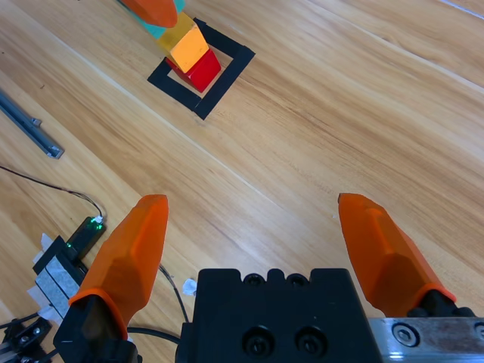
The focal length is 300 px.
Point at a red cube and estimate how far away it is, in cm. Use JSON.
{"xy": [206, 69], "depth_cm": 34.1}
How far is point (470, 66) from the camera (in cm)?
30.0
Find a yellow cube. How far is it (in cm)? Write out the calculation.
Position in the image: (184, 44)
Endpoints: (168, 58), (198, 27)
Size in pixels = √((198 - 168)² + (58 - 27)²) = 43 px
True size ≈ 4.2 cm
Distance = focal length × true size / size in pixels = 300 × 4.2 / 43 = 29.3 cm
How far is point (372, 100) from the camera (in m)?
0.317
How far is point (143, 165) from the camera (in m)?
0.366
